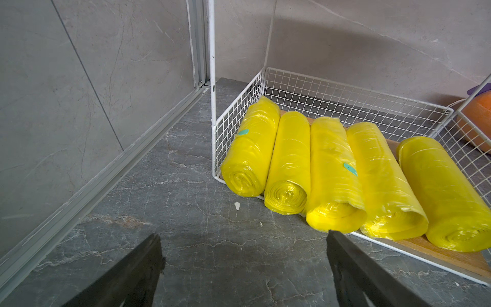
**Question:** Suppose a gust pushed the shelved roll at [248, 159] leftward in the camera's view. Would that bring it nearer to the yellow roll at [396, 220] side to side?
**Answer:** No.

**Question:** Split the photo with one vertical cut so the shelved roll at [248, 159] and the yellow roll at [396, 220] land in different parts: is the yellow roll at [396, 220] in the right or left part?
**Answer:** Right.

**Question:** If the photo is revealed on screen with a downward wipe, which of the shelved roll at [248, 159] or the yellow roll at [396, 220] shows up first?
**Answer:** The shelved roll.

